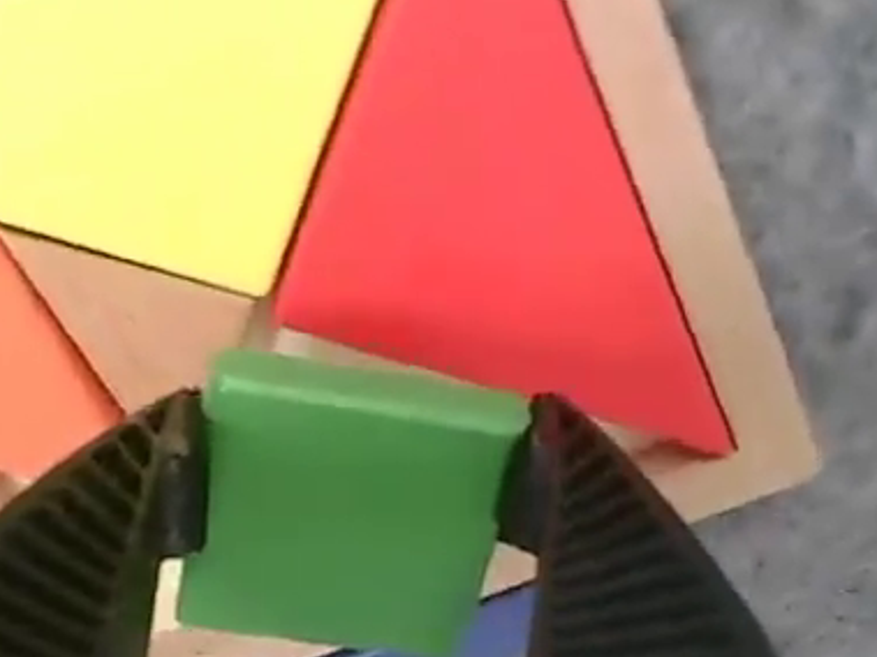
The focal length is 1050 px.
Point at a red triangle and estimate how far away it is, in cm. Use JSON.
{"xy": [484, 190], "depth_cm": 13.7}
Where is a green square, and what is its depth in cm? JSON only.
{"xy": [352, 517], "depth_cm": 12.5}
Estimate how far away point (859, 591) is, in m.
0.183
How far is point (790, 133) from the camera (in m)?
0.146
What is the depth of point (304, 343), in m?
0.145
